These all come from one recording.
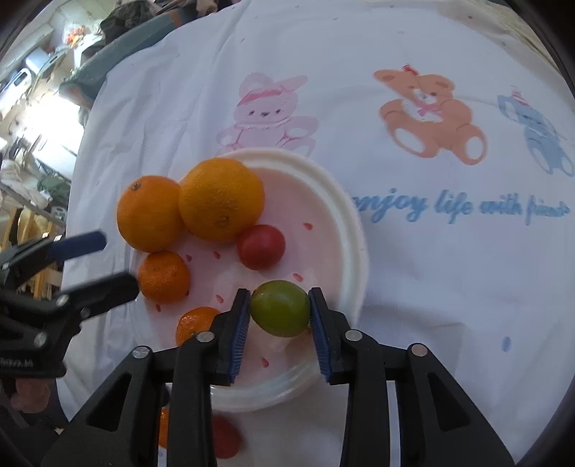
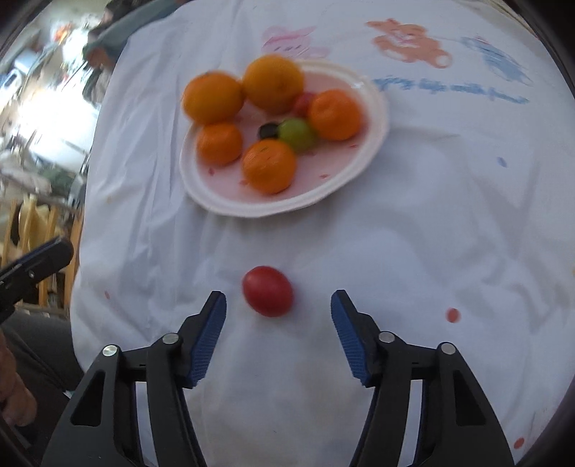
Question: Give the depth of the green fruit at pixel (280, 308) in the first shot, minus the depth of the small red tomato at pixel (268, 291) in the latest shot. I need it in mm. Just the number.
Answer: -35

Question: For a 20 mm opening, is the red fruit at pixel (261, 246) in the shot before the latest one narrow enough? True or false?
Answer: false

